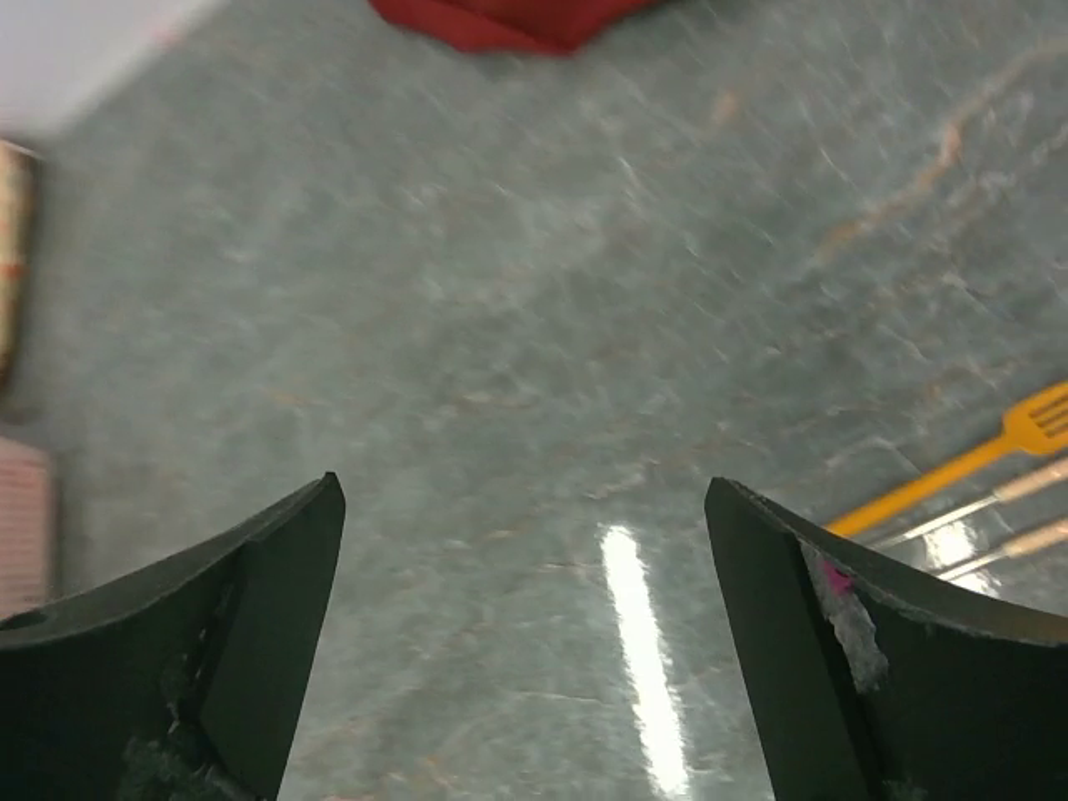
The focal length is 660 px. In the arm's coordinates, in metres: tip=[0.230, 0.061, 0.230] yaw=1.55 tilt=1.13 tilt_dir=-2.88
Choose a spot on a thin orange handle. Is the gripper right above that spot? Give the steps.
Thin orange handle: at (906, 496)
Where the gripper would land: (740, 511)
Offset right in the image ~ 0.075 m
Offset up in the image ~ 0.005 m
Image right, in the arm's axes = (cos(yaw), sin(yaw)) = (cos(1.55), sin(1.55)) = (0.021, 1.000)
Image up, in the arm's axes = (-sin(yaw), cos(yaw)) = (-1.000, 0.021)
Move = offset right * image right + offset up * image up = 0.075 * (0.021, 1.000) + 0.005 * (-1.000, 0.021) = (-0.003, 0.075) m
New position = tip + move = (0.230, 0.061) + (-0.003, 0.075) = (0.227, 0.136) m
Length of the move = sqrt((-0.003)**2 + 0.075**2) = 0.075 m
Lined up (within 0.02 m)? 0.075 >= 0.02, so no
